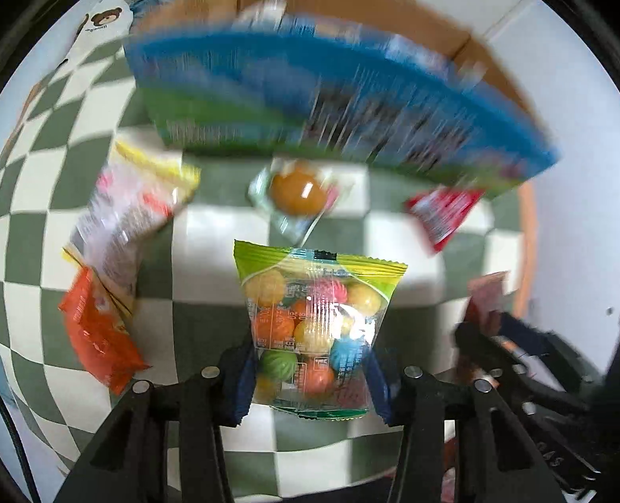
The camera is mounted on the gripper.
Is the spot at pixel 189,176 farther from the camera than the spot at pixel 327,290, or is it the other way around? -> The spot at pixel 189,176.
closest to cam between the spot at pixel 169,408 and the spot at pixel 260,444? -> The spot at pixel 169,408.
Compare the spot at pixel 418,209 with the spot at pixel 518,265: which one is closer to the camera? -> The spot at pixel 418,209.
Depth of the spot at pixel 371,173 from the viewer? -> 20.5 centimetres.
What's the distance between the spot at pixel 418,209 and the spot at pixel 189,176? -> 20.1 centimetres.
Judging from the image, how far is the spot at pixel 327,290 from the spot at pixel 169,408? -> 7.3 centimetres.
